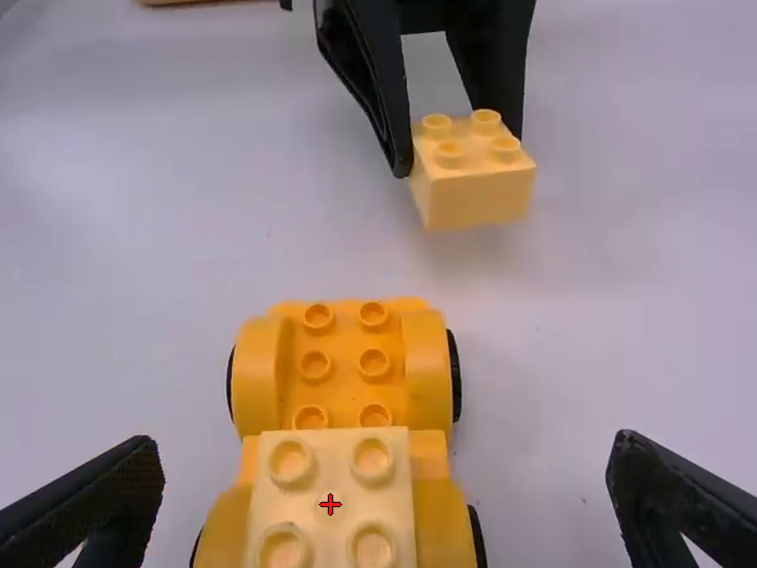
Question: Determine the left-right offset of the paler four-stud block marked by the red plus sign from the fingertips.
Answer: left 0.4 in

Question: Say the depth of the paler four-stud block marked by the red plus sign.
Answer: 3.4 in

